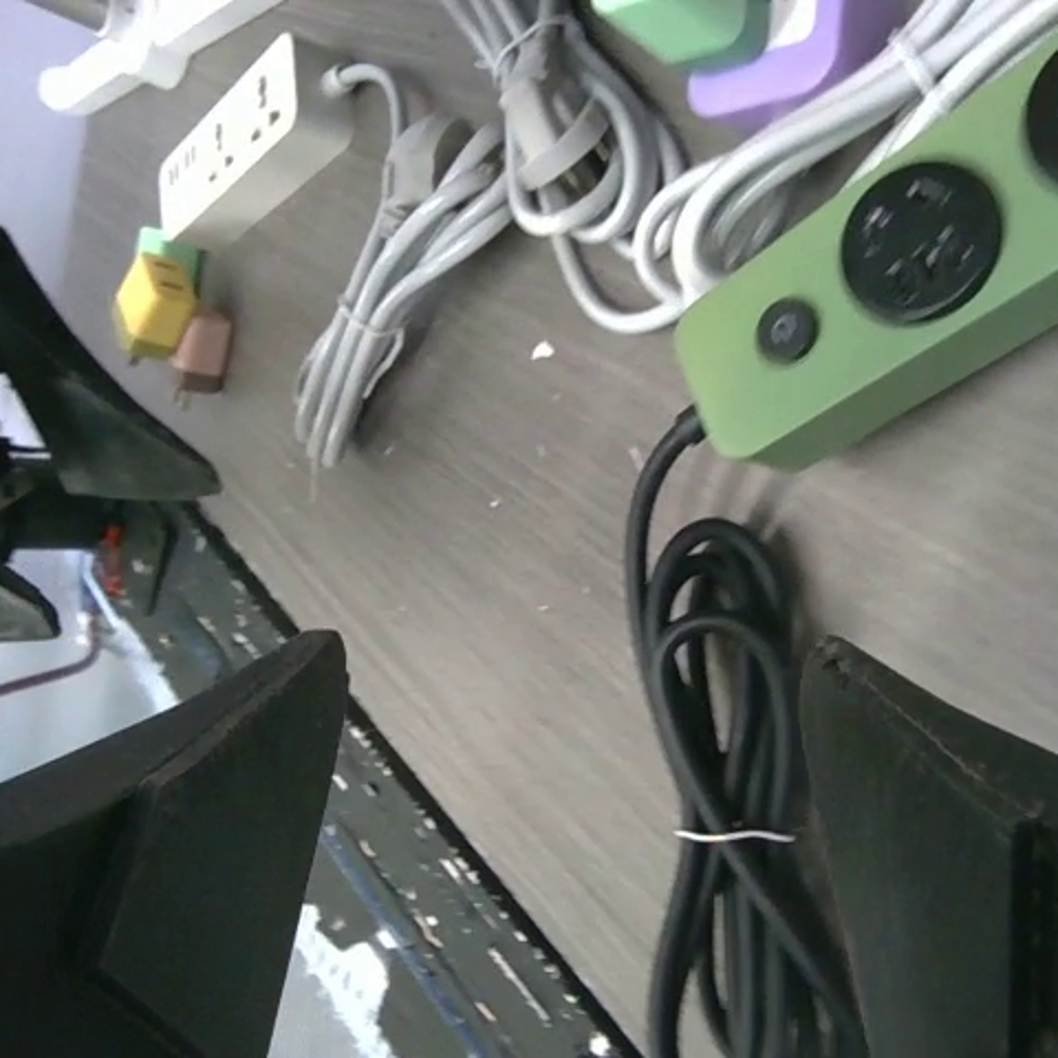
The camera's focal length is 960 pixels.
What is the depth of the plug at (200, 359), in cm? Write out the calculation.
True span ≈ 4.8 cm
Opposite edges: (193, 393), (211, 311)
Span in the image = sqrt((211 - 193)^2 + (393 - 311)^2) = 84 px
Distance from the camera = focal length * true span / span in the image = 960 * 4.8 / 84 = 54.9 cm
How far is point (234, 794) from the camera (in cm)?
10.4
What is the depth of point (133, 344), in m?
0.522
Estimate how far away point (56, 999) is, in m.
0.070
